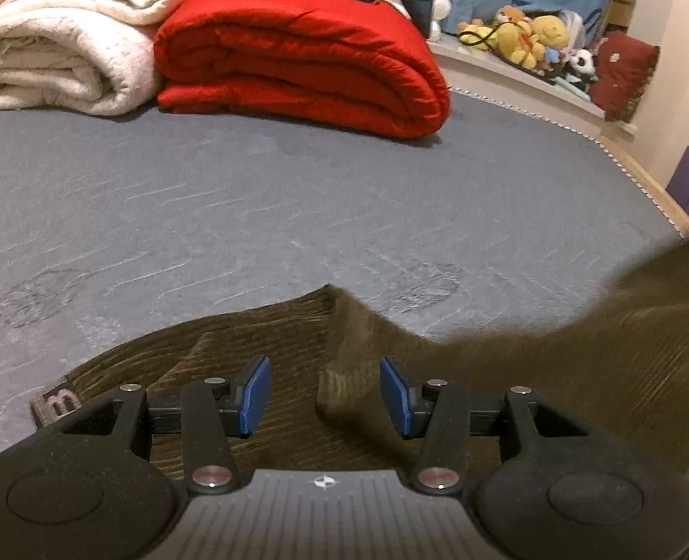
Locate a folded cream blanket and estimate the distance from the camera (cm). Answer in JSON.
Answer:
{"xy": [64, 24], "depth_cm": 47.9}

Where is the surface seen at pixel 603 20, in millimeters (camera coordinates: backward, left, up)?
(-1361, -1408, 1355)

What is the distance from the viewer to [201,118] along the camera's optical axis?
2.190ft

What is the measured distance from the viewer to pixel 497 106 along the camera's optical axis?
1158mm

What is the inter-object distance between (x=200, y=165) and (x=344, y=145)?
0.266 metres

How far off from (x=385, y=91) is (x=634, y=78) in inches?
45.85

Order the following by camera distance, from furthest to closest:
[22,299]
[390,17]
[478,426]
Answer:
[390,17]
[22,299]
[478,426]

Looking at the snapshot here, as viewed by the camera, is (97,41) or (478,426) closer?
(478,426)

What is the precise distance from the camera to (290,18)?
54.4 centimetres

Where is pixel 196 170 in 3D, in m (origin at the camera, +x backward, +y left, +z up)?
(-0.533, 0.220, 0.162)

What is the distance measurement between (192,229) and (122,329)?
0.162m

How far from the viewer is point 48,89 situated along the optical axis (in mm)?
598

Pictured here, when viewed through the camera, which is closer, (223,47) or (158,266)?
(158,266)

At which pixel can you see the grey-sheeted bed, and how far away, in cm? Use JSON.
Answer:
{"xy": [286, 214], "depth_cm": 49.5}

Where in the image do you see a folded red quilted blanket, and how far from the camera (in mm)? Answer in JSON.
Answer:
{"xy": [302, 60], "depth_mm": 614}

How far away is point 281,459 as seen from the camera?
257 mm

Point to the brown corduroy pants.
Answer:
[246, 354]

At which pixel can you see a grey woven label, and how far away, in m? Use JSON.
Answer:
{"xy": [54, 403], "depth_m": 0.219}

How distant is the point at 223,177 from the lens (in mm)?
534

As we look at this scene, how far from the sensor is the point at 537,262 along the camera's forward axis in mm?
536

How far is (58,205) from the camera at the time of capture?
1.379ft

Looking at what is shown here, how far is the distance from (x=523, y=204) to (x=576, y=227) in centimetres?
12.4
